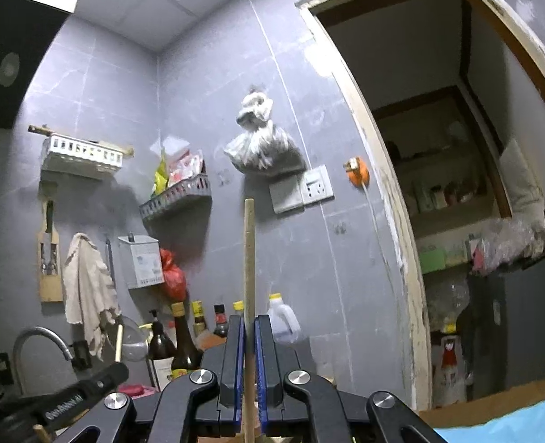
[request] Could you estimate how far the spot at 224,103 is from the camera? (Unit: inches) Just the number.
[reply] 35.7
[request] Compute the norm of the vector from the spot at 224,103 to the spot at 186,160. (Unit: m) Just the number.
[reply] 0.252
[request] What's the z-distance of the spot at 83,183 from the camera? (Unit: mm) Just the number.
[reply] 709
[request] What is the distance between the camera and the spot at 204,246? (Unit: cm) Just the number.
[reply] 87.5
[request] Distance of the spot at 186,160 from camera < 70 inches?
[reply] Yes
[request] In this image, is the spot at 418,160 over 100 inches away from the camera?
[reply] No
